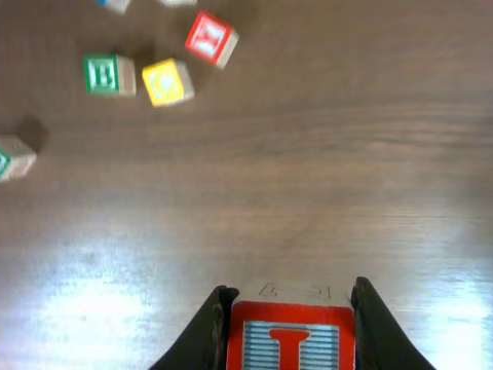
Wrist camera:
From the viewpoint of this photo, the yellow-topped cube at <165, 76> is 28.2cm away.
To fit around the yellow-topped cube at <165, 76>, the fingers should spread 3.7cm.
